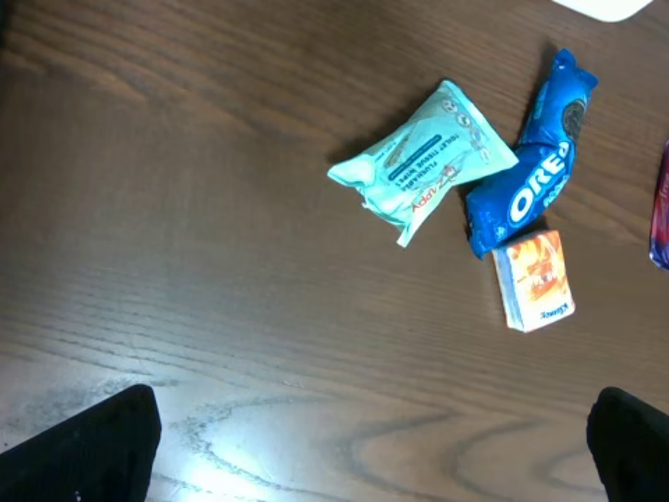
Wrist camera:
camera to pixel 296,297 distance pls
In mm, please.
I'd say 340 millimeters.

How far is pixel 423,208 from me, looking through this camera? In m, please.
Depth: 0.316 meters.

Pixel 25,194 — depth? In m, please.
The depth is 0.299 meters.

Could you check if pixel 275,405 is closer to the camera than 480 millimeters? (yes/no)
Yes.

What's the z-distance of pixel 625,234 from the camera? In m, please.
Pixel 625,234 sits about 0.405 meters away.

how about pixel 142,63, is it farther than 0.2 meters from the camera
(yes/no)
Yes.

